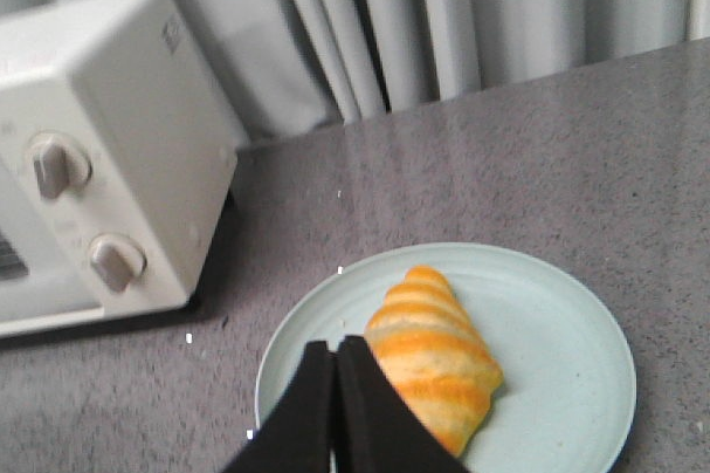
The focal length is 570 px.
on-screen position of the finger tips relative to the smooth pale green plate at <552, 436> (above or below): above
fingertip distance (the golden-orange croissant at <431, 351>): 18.2 cm
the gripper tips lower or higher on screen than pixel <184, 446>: higher
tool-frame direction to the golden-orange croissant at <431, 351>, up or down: down
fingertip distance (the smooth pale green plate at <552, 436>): 21.6 cm
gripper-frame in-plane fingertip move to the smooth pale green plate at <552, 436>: right: 10.8 cm and down: 13.0 cm
